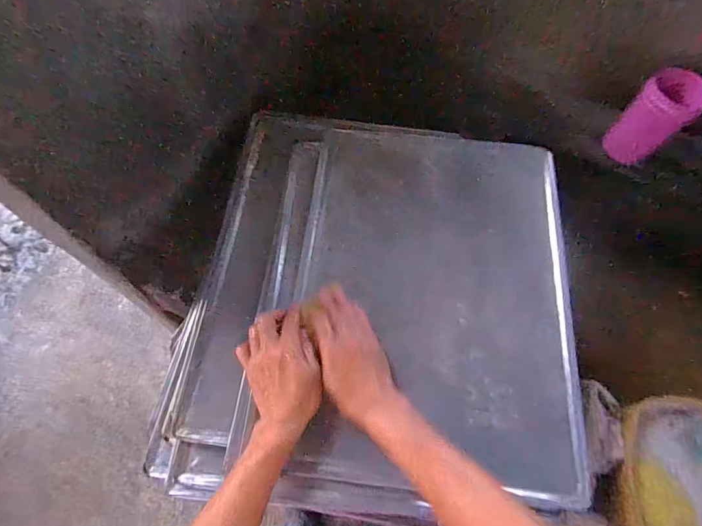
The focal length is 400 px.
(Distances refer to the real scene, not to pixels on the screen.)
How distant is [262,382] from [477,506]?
8.94 inches

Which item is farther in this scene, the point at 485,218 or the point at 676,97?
the point at 676,97

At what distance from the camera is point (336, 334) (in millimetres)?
429

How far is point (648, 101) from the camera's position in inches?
25.88

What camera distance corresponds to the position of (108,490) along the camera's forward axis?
3.556ft

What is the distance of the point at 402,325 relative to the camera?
0.485 metres

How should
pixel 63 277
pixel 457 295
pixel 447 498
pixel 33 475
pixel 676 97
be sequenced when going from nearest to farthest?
pixel 447 498 < pixel 457 295 < pixel 676 97 < pixel 33 475 < pixel 63 277

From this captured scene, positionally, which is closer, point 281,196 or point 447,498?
point 447,498

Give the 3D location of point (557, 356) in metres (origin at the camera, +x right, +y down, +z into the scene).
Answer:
(0.236, 0.107, 0.461)

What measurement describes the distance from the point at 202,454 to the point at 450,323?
316 millimetres

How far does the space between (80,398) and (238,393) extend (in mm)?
1115

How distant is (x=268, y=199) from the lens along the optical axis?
21.44 inches

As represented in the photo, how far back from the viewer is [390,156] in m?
0.584

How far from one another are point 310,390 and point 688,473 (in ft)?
1.510

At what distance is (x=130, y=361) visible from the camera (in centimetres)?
126.3

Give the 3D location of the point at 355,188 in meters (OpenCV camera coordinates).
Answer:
(0.006, -0.103, 0.553)

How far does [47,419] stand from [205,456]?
1128 millimetres

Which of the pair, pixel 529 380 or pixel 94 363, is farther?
pixel 94 363

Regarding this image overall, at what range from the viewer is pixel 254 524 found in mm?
348

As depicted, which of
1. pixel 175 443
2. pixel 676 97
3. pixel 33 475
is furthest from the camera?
pixel 33 475

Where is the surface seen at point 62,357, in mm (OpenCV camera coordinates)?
(-922, 300, 1267)

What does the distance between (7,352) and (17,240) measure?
17.75 inches

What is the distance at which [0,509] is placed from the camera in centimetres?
109.2
